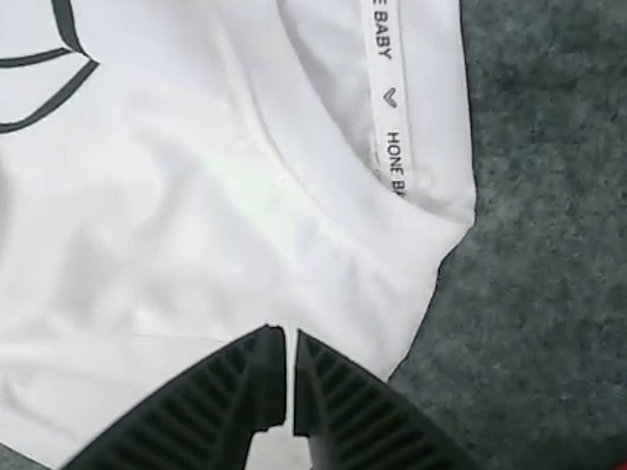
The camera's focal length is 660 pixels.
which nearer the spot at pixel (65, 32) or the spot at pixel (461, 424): the spot at pixel (65, 32)
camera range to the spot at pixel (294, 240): 0.213 m
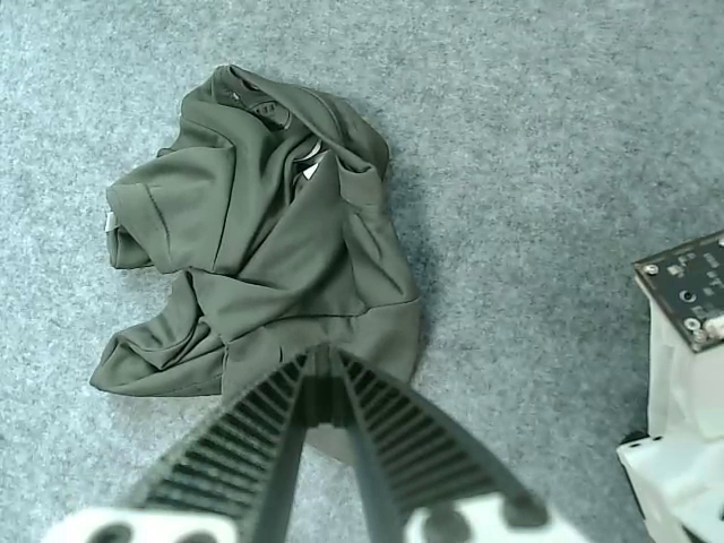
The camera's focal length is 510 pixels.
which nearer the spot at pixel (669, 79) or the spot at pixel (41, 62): the spot at pixel (669, 79)
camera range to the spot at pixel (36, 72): 0.370 m
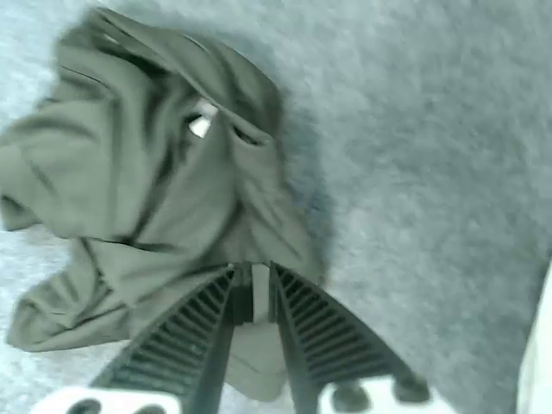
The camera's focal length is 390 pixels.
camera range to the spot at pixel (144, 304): 0.228 m
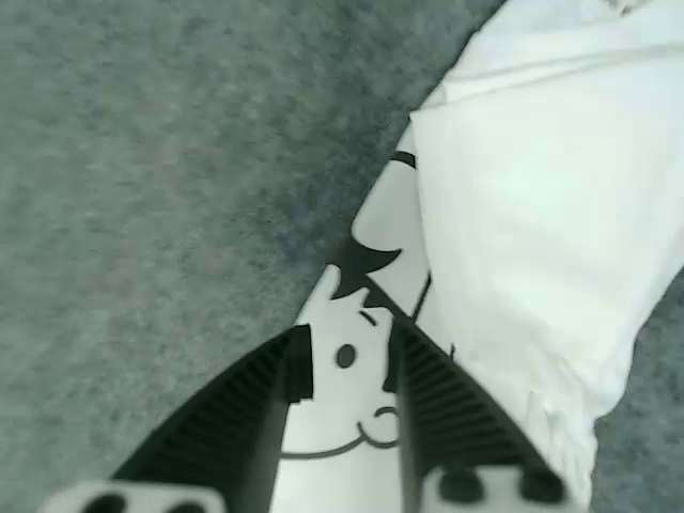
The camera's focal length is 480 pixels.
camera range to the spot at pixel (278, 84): 0.225 m
